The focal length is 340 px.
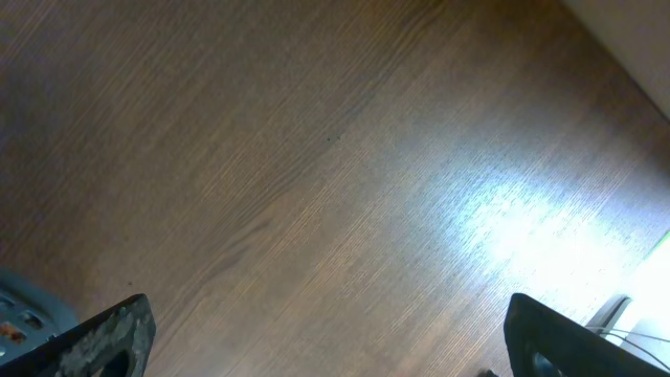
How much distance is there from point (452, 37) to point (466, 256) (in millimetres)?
236

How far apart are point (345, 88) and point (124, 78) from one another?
0.213m

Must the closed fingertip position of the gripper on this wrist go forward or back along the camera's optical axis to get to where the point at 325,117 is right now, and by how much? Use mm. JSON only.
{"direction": "forward", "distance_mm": 251}

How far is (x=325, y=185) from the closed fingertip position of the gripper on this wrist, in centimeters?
26.2

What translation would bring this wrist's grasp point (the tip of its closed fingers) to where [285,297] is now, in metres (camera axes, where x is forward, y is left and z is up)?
(0.270, 0.050, -0.084)

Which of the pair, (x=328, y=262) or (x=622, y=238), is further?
(x=622, y=238)

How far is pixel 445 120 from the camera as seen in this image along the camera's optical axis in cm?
36.0

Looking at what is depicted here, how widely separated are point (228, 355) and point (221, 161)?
20.9 centimetres

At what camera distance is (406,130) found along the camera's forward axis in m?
0.356

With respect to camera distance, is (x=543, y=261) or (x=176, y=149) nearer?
(x=176, y=149)

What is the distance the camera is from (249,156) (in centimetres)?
34.2

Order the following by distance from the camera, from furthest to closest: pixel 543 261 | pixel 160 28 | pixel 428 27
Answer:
pixel 543 261 → pixel 428 27 → pixel 160 28

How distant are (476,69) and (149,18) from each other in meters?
0.329

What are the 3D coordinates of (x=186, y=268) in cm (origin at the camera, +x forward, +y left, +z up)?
(34.9, 15.0, -8.4)

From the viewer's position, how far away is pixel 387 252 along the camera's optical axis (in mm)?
371

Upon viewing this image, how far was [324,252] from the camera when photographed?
1.190ft

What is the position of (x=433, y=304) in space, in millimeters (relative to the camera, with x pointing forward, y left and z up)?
(385, -116, -133)

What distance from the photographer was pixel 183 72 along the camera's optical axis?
0.326 m

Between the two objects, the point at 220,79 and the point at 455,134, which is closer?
the point at 220,79

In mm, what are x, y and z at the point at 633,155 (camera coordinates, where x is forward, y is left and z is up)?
(389, -349, 37)

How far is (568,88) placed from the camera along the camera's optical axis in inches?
14.58

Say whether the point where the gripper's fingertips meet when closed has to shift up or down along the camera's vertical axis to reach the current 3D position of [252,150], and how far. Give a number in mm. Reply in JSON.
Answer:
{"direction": "up", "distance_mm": 72}

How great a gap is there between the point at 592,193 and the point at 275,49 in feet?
1.270

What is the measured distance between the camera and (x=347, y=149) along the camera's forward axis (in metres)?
0.352

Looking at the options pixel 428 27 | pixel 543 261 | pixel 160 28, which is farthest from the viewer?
pixel 543 261

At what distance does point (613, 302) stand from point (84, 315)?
0.601m

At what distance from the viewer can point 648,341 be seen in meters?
0.423
